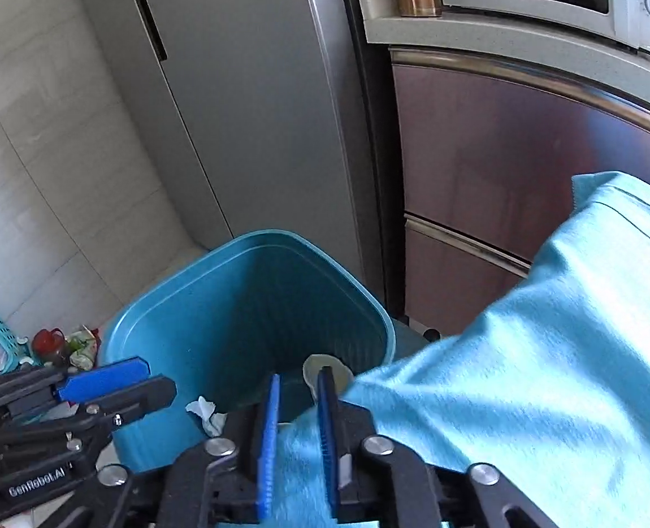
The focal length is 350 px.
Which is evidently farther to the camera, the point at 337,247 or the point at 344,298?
the point at 337,247

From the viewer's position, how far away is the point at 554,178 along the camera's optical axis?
405 mm

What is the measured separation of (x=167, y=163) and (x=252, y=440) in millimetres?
1152

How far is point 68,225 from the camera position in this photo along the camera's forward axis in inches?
38.34

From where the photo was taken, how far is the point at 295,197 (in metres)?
0.71

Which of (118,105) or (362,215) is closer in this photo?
(362,215)

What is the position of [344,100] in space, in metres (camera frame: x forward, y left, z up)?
(0.495, -0.034, 0.253)

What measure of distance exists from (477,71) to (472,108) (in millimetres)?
59

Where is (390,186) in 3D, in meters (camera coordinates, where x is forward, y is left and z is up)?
(0.655, -0.128, 0.150)

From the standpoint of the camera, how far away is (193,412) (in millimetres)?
310

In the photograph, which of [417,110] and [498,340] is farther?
[417,110]

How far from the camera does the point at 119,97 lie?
3.098ft

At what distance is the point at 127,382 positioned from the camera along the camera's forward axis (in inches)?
6.97

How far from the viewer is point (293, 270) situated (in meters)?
0.30

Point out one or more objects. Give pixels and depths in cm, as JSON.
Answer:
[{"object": "turquoise fleece cloth", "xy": [576, 385], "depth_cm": 10.8}, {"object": "crumpled white tissue", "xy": [206, 414], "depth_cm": 31.5}]

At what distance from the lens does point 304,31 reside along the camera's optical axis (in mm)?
418

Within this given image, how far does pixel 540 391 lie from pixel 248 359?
0.32 metres

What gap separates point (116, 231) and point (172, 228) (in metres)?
0.24
